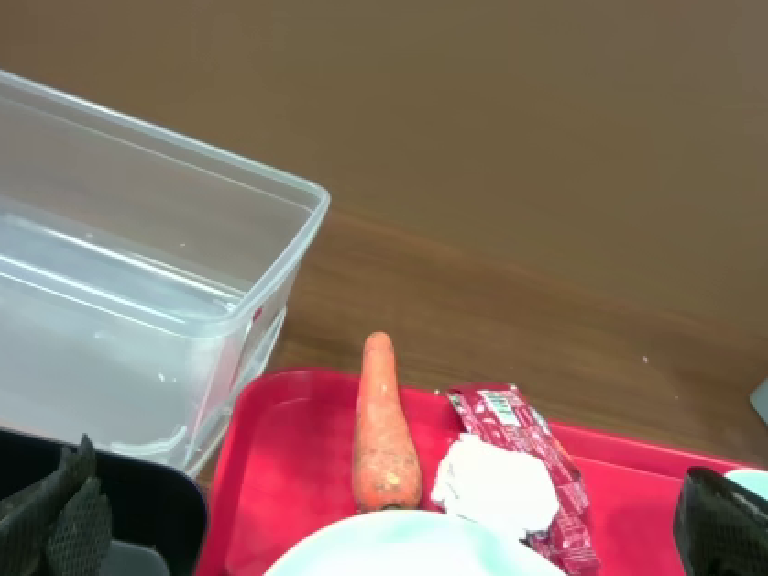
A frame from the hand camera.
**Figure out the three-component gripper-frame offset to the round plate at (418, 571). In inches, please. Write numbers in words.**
Right: zero inches, down: six inches and forward: five inches.

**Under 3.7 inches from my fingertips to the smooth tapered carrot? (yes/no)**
No.

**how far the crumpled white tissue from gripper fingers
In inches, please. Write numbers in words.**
Eight inches.

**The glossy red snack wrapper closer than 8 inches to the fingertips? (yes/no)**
No.

